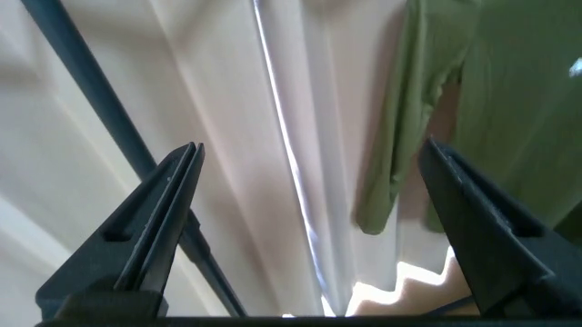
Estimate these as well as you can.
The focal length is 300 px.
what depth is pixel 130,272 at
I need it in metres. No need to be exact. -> 0.09
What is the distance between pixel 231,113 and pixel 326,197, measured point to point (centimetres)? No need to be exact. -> 24
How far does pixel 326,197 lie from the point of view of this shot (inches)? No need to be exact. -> 22
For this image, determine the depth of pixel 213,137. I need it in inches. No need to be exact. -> 20
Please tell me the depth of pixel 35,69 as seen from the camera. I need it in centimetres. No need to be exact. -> 36
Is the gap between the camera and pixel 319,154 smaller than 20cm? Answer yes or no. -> No
